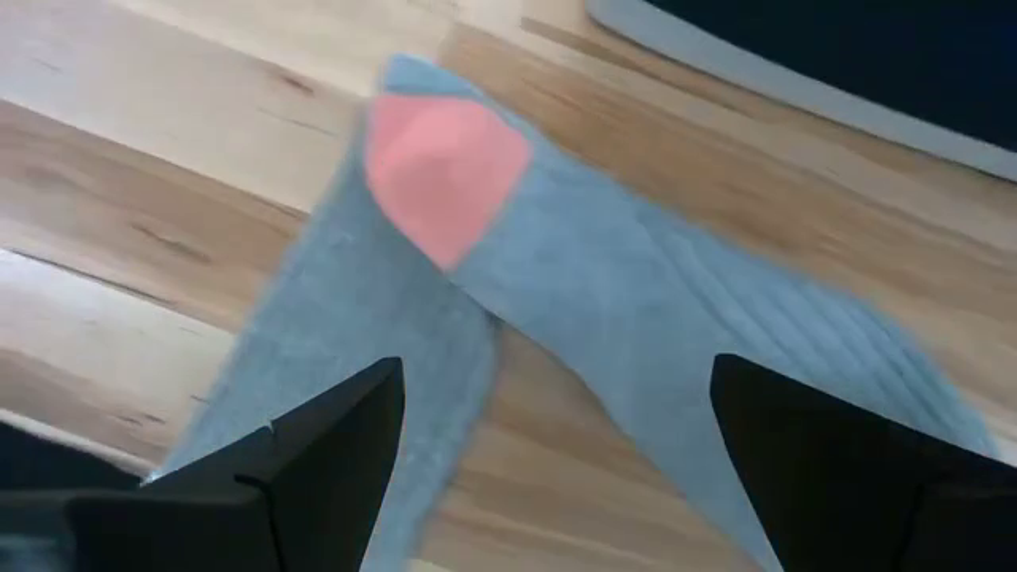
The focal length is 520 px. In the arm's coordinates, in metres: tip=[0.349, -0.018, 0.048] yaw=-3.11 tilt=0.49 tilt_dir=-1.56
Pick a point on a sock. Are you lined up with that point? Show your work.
Sock: pixel (668, 332)
Going straight down, the gripper lands at: (548, 366)
Gap right in the image: about 0.039 m
Gap up in the image: about 0.012 m
Image right, in the arm's axes = (cos(yaw), sin(yaw)) = (cos(-3.11), sin(-3.11)) = (-1.000, -0.032)
Image up, in the arm's axes = (-sin(yaw), cos(yaw)) = (0.032, -1.000)
Move = gap right * image right + gap up * image up = 0.039 * (-1.000, -0.032) + 0.012 * (0.032, -1.000) = (-0.039, -0.013) m
Target = tip + move = (0.349, -0.018) + (-0.039, -0.013) = (0.310, -0.031) m
Distance to move = sqrt((-0.039)^2 + (-0.013)^2) = 0.041 m
Lined up (within 0.02 m)? 0.041 >= 0.02, so no
